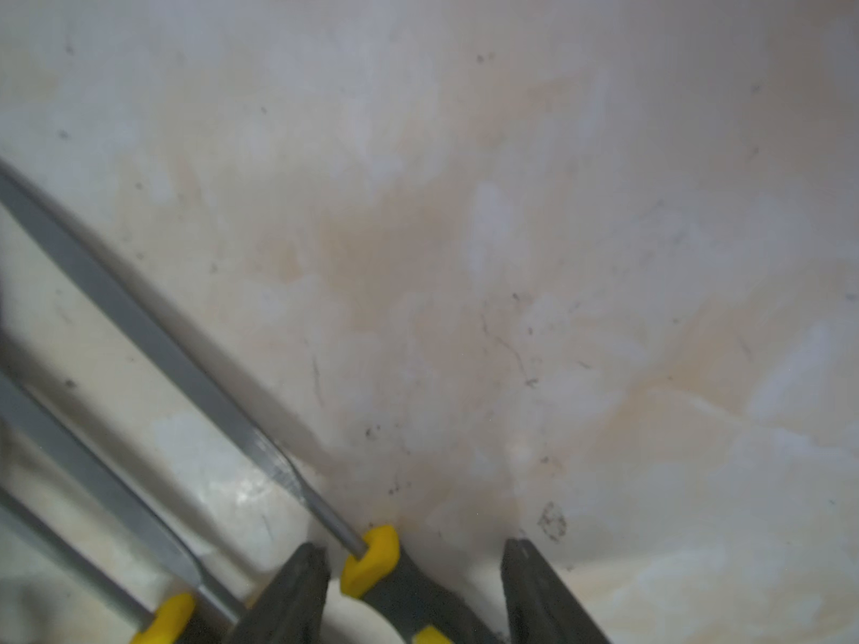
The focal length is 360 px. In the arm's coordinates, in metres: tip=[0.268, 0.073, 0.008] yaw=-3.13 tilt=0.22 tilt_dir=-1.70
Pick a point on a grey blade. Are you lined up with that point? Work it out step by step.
Grey blade: at (32, 209)
Spot straight below the gripper: (419, 542)
Offset right in the image ~ -0.076 m
Offset up in the image ~ 0.078 m
Image right, in the arm's axes = (cos(yaw), sin(yaw)) = (cos(-3.13), sin(-3.13)) = (-1.000, -0.012)
Image up, in the arm's axes = (-sin(yaw), cos(yaw)) = (0.012, -1.000)
Move = offset right * image right + offset up * image up = -0.076 * (-1.000, -0.012) + 0.078 * (0.012, -1.000) = (0.077, -0.077) m
Target = tip + move = (0.268, 0.073) + (0.077, -0.077) = (0.345, -0.004) m
Length of the move = sqrt(0.077**2 + (-0.077)**2) = 0.109 m
Lined up (within 0.02 m)? 0.109 >= 0.02, so no
